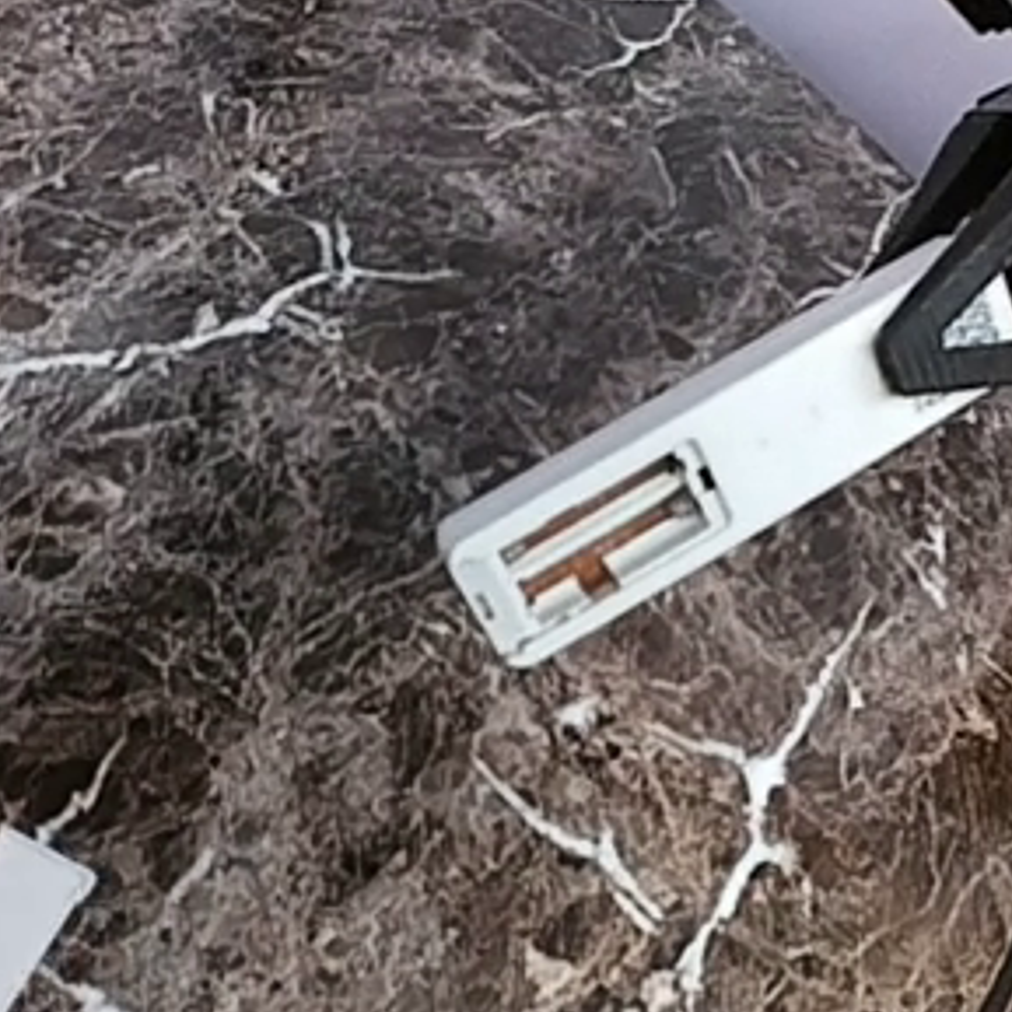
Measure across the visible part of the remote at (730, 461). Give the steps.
Physical size ≈ 3.8 cm
Edge pixels: (684, 381), (768, 526)
Size in the image = √((768 - 684)² + (526 - 381)²) = 168 px
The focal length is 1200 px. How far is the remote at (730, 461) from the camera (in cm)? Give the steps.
Depth = focal length · physical size / size in the image = 1200 · 3.8 / 168 = 27.1 cm
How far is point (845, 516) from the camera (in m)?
0.454
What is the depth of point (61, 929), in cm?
25.4
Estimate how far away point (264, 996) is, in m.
0.266
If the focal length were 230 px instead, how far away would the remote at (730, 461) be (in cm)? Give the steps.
Depth = focal length · physical size / size in the image = 230 · 3.8 / 168 = 5.2 cm
